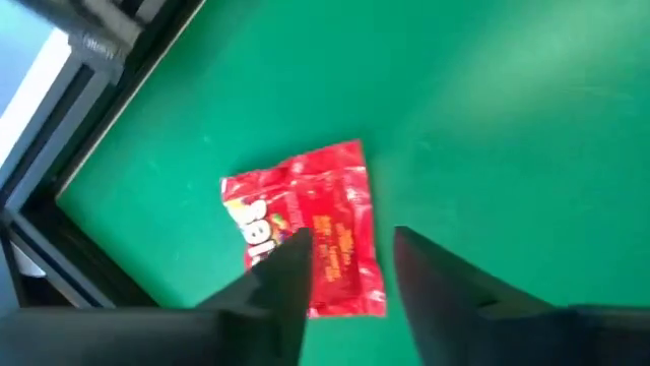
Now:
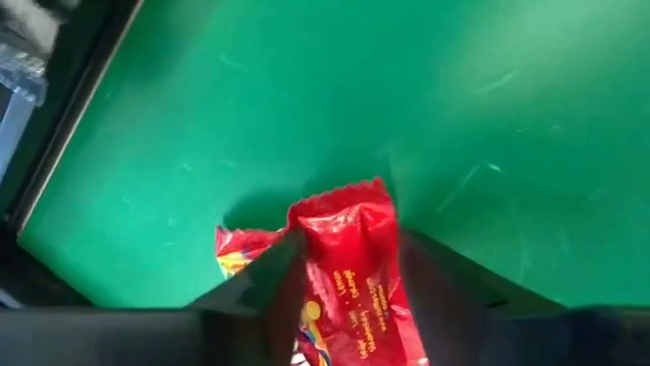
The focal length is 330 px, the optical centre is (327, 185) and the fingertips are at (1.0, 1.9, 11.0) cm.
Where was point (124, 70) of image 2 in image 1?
[170, 67]
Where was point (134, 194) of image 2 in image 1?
[162, 161]
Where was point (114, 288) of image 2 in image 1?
[133, 241]
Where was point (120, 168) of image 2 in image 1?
[153, 139]
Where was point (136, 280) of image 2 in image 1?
[153, 233]
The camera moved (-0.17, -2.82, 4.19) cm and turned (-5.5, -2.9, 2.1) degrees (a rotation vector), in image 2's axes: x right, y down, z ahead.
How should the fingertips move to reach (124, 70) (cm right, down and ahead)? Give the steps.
Same point in image 1: (170, 67)
Lens distortion: small
Corrected for the turn = (170, 67) rotated by (5.5, 2.9, -2.1) degrees = (180, 39)
Shift in x = 180 - 124 = 56 px
Pixels from centre = 180 - 327 = -147 px
Depth = (focal length · move right - pixels from centre · move ahead) / shift = (330 · (-0.17) - (-147) · 4.19) / 56 = (-56.1 - (-615.93)) / 56 = 559.83 / 56 = 10.0 cm
Right of the camera = (x - centre x) · depth / focal length = (124 - 327) · 10.0 / 330 = -6.2 cm
Down from the camera = (y - centre y) · depth / focal length = (70 - 185) · 10.0 / 330 = -3.5 cm
From the fingertips = (right, down, depth) - fingertips = (-6.2, -3.5, 10.0) - (1.0, 1.9, 11.0) = (-7.2, -5.4, -1.0) cm
Would the fingertips close on that exact spot? no
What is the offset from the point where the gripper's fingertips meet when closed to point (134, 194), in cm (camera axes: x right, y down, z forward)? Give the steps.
Same point in image 1: (162, 161)
Lens distortion: small
Corrected for the turn = (162, 161) rotated by (5.5, 2.9, -2.1) degrees = (179, 136)
Shift in y = 136 - 194 = -58 px
Pixels from centre = 136 - 185 = -49 px
Depth = (focal length · move down - pixels from centre · move ahead) / shift = (330 · (-2.82) - (-49) · 4.19) / (-58) = (-930.6 - (-205.31)) / (-58) = -725.29 / (-58) = 12.5 cm
Right of the camera = (x - centre x) · depth / focal length = (134 - 327) · 12.5 / 330 = -7.3 cm
Down from the camera = (y - centre y) · depth / focal length = (194 - 185) · 12.5 / 330 = 0.3 cm
From the fingertips = (right, down, depth) - fingertips = (-7.3, 0.3, 12.5) - (1.0, 1.9, 11.0) = (-8.3, -1.6, 1.5) cm
Would the fingertips close on that exact spot? no
